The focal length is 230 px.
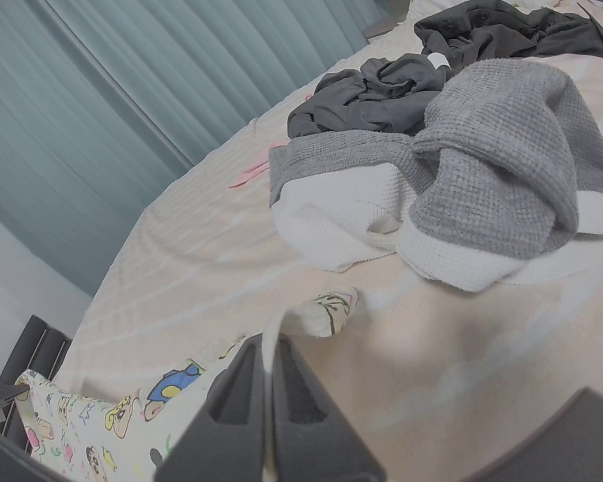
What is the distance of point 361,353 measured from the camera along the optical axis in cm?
14.6

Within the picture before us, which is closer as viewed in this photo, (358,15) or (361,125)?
(361,125)

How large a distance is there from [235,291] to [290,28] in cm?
134.7

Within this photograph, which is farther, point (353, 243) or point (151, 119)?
point (151, 119)

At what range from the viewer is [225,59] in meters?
0.923

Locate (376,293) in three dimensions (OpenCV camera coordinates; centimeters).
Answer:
(5.6, 3.9, 16.9)

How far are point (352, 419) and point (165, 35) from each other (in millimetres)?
1480

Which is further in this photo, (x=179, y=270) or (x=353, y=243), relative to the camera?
(x=179, y=270)

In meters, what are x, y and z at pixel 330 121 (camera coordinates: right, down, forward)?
(0.040, -0.149, 0.268)

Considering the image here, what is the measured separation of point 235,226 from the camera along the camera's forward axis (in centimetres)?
35.5

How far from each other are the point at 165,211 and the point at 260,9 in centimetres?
113.6

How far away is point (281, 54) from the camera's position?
98.7 cm

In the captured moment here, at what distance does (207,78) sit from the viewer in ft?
3.129

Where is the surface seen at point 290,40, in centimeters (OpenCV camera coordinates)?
(-1.6, -105.9, 95.3)

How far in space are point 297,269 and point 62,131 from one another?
1.697 m

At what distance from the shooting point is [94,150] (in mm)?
974

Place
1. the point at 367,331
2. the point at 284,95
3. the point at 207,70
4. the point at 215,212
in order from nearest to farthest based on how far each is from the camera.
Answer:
the point at 367,331 → the point at 215,212 → the point at 207,70 → the point at 284,95

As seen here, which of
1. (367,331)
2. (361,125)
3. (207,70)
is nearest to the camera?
(367,331)

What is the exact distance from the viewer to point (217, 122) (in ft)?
3.630

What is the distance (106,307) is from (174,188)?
651 mm

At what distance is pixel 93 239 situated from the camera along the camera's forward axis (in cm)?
132.7

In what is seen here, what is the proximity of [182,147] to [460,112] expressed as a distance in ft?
4.456

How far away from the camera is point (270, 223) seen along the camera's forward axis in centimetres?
30.5
